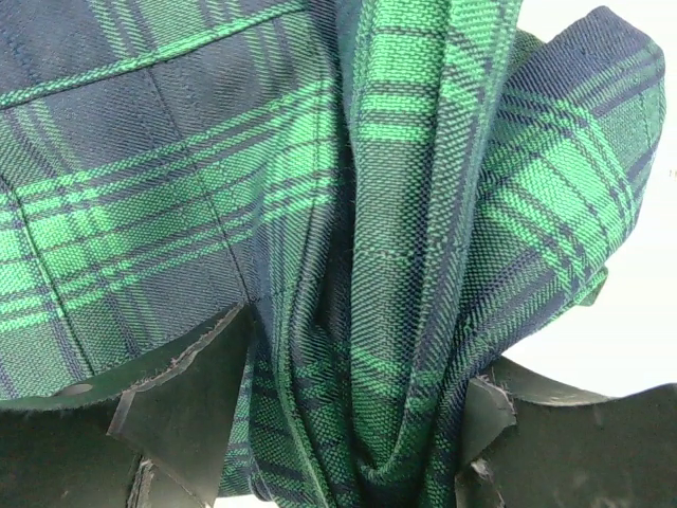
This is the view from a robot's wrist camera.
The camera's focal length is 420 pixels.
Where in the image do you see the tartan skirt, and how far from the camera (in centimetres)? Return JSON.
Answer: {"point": [413, 213], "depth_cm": 8.8}
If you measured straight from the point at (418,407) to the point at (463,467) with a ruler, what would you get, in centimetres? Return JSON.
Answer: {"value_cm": 1.5}
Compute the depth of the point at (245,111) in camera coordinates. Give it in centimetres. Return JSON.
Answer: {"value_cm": 14.0}
